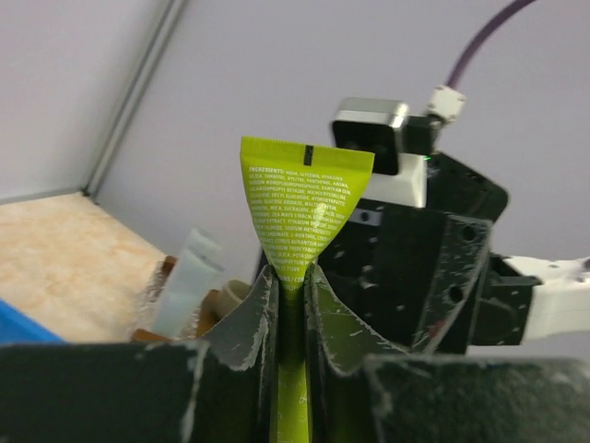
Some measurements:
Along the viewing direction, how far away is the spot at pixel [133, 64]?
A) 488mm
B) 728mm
B

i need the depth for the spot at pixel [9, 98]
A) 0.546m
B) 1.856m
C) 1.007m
A

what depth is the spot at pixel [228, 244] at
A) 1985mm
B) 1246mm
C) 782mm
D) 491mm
C

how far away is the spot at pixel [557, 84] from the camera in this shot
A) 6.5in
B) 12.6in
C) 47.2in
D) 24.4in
D

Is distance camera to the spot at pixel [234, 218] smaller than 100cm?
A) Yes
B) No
A

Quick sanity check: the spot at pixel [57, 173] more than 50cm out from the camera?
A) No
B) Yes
B

